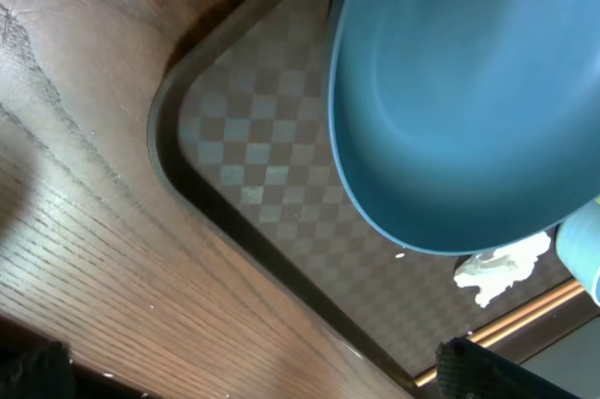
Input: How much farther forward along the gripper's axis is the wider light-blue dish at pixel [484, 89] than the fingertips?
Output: 15.7 cm.
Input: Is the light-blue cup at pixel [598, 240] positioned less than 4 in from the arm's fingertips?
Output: No.
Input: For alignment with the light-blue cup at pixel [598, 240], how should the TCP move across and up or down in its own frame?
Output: Right by 22.2 cm, then down by 4.9 cm.
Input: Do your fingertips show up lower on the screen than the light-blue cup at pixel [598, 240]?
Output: Yes.
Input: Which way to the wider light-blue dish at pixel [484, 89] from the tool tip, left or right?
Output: Right.
